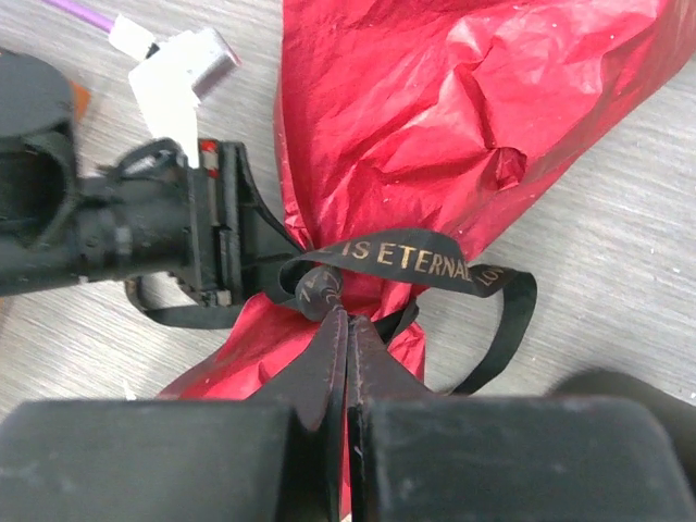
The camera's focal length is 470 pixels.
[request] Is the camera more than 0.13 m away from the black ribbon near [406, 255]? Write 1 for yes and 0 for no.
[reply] 1
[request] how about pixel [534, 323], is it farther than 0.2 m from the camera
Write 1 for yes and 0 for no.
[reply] 1
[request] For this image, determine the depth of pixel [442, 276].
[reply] 0.217 m
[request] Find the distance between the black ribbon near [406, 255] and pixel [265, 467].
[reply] 0.179 m
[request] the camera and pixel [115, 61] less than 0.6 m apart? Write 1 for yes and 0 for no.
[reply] 1
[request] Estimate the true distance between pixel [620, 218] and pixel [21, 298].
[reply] 0.520 m
